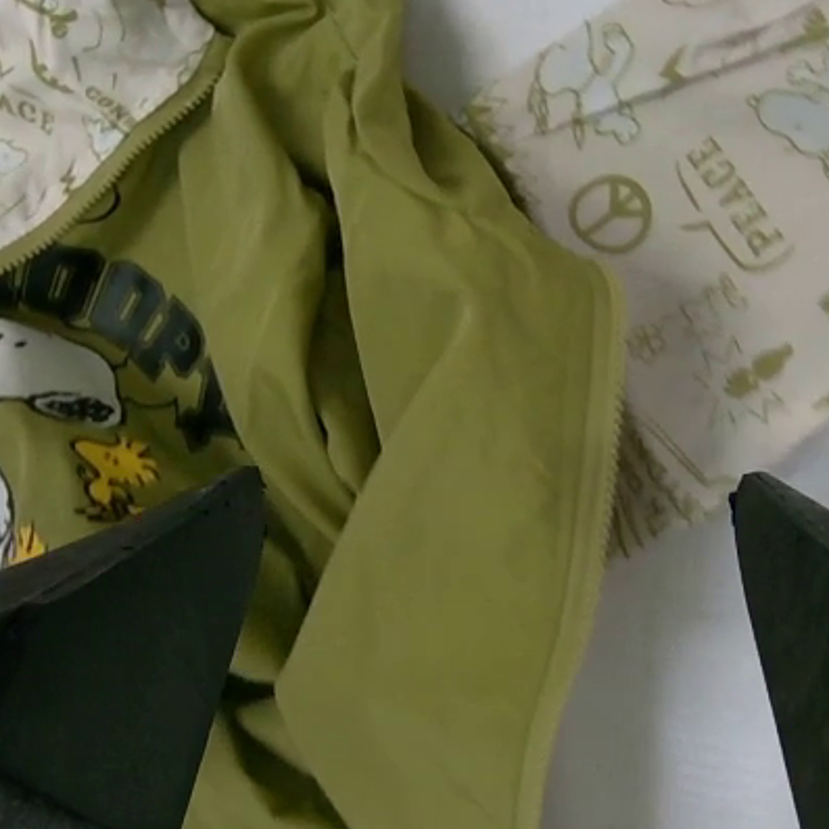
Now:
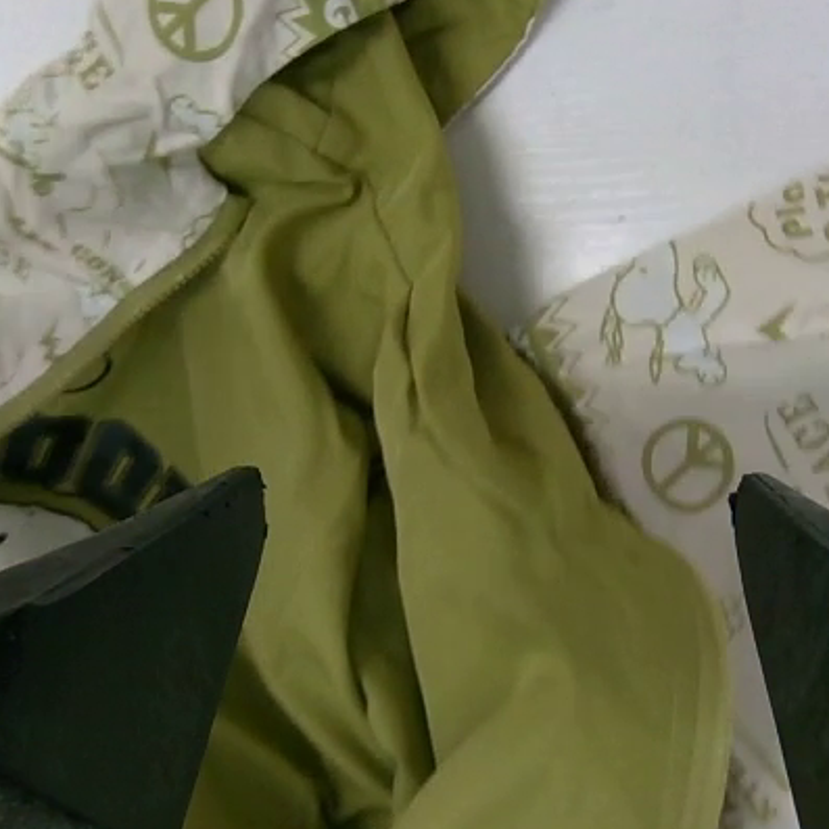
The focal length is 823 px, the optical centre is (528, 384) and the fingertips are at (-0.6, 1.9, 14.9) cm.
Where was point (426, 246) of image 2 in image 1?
[369, 26]
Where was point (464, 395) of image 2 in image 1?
[398, 131]
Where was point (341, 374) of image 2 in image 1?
[308, 162]
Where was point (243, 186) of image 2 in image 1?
[228, 27]
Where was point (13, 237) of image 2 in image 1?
[37, 85]
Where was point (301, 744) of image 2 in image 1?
[279, 524]
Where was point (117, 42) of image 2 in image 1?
out of view
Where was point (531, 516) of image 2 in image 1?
[447, 206]
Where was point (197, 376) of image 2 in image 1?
[190, 201]
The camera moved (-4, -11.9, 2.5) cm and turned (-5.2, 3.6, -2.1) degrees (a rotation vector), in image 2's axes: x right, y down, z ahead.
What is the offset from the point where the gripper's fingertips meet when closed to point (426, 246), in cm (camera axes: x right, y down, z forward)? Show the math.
Match in image 1: (369, 26)
Lens distortion: small
Corrected for the turn = (369, 26) rotated by (5.2, -3.6, 2.1) degrees = (321, -80)
Shift in y = -80 - 246 = -326 px
Pixels from centre = -80 - 384 = -464 px
Depth = (focal length * move down - pixels from centre * move ahead) / shift = (823 * (-11.9) - (-464) * 2.5) / (-326) = (-9793.7 - (-1160)) / (-326) = -8633.7 / (-326) = 26.5 cm
Right of the camera = (x - centre x) * depth / focal length = (426 - 528) * 26.5 / 823 = -3.3 cm
Down from the camera = (y - centre y) * depth / focal length = (246 - 384) * 26.5 / 823 = -4.4 cm
Offset = (right, down, depth) - fingertips = (-3.3, -4.4, 26.5) - (-0.6, 1.9, 14.9) = (-2.7, -6.3, 11.6) cm
Would the fingertips close on that exact spot? no
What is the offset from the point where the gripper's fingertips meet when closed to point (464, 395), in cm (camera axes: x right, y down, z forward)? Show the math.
Match in image 1: (398, 131)
Lens distortion: small
Corrected for the turn = (398, 131) rotated by (5.2, -3.6, 2.1) degrees = (350, 37)
Shift in y = 37 - 395 = -358 px
Pixels from centre = 37 - 384 = -347 px
Depth = (focal length * move down - pixels from centre * move ahead) / shift = (823 * (-11.9) - (-347) * 2.5) / (-358) = (-9793.7 - (-867.5)) / (-358) = -8926.2 / (-358) = 24.9 cm
Right of the camera = (x - centre x) * depth / focal length = (464 - 528) * 24.9 / 823 = -1.9 cm
Down from the camera = (y - centre y) * depth / focal length = (395 - 384) * 24.9 / 823 = 0.3 cm
Offset = (right, down, depth) - fingertips = (-1.9, 0.3, 24.9) - (-0.6, 1.9, 14.9) = (-1.3, -1.6, 10.0) cm
Would the fingertips close on that exact spot? no
